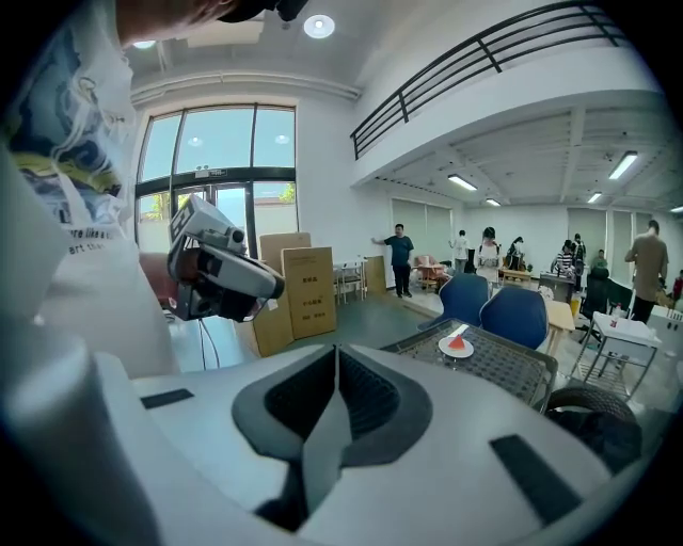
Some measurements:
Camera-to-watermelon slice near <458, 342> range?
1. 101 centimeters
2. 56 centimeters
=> 2.
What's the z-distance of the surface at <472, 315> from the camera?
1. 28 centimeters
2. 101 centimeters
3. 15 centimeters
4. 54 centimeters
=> 2.
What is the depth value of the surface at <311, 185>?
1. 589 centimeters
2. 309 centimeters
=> 2.
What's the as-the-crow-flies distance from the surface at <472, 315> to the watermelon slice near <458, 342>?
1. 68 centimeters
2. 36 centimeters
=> 1.
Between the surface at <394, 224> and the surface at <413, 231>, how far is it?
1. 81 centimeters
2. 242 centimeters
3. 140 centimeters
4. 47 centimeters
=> 1.
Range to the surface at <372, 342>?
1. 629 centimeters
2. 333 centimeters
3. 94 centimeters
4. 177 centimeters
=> 4.
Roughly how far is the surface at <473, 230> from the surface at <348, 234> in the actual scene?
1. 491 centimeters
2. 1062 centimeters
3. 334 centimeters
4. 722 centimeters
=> 1.
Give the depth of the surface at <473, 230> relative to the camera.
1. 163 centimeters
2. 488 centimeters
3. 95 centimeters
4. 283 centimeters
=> 2.
